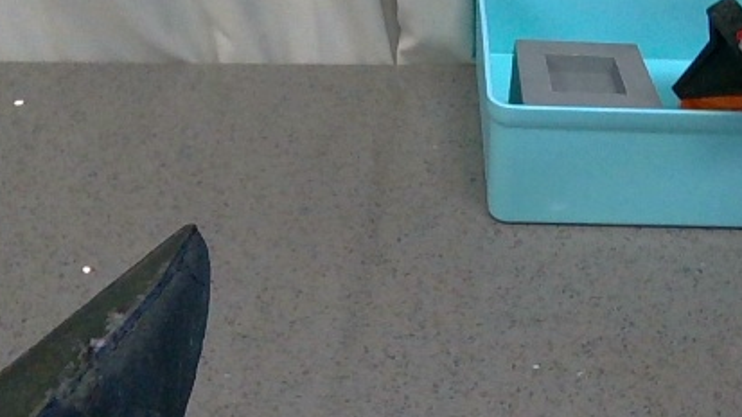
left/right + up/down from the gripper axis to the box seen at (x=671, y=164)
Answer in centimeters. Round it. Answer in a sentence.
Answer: Aligning the claw with the box seen at (x=671, y=164) in the tool frame takes 14 cm to the right and 18 cm down.
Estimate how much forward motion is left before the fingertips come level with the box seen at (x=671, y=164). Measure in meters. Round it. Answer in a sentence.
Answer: Moving straight along its axis, the tool tip reaches the level of the box seen at (x=671, y=164) after 0.29 m.
